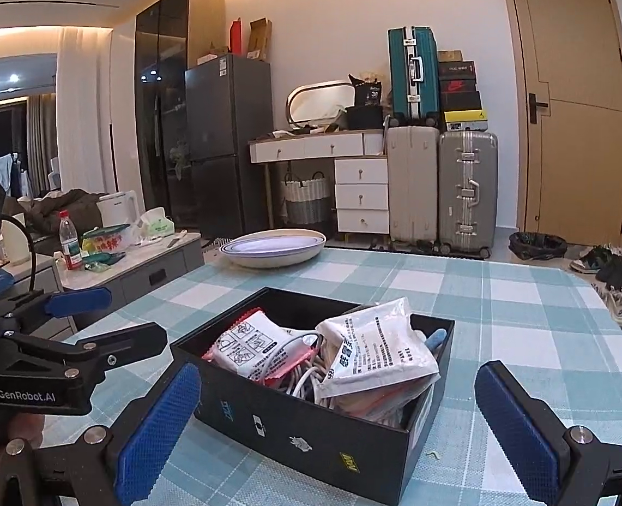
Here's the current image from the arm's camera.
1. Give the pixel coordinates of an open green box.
can't see any open green box
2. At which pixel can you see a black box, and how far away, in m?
(322, 434), 0.16 metres
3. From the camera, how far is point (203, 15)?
about 2.33 metres
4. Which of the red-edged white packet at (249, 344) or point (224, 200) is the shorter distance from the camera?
the red-edged white packet at (249, 344)
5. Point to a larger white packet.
(377, 352)
